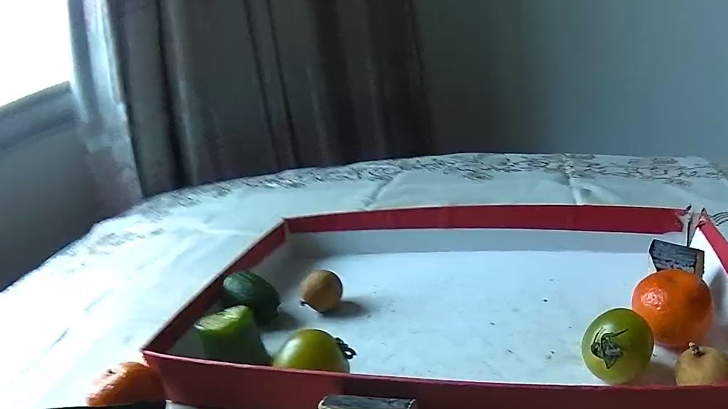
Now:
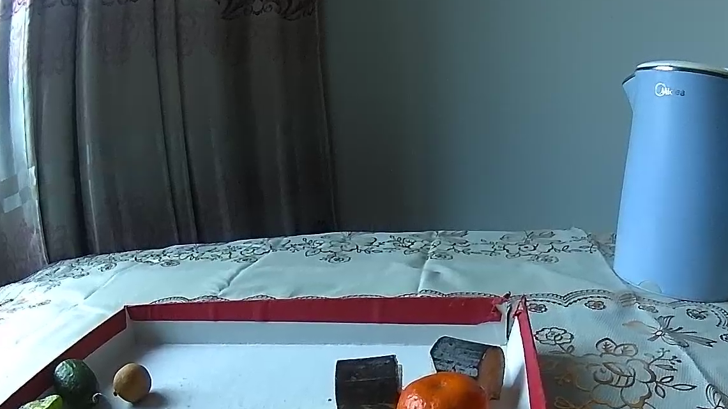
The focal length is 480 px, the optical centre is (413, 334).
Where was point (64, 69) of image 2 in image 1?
[148, 7]
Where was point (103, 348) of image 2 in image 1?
[266, 262]
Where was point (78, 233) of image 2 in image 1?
[174, 167]
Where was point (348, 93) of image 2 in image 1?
[437, 25]
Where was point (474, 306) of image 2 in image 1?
[661, 216]
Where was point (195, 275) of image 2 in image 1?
[330, 194]
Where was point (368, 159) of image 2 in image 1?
[461, 90]
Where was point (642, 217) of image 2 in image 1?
out of view
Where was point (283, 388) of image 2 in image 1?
[493, 291]
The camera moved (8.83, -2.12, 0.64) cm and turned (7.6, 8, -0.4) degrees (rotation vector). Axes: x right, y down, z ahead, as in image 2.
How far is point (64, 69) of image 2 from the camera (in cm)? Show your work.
Same point in image 1: (148, 7)
Lens distortion: too large to triangulate
Depth ≈ 60.4 cm
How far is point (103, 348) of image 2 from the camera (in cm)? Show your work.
Same point in image 1: (266, 262)
Lens distortion: too large to triangulate
Depth ≈ 31.7 cm
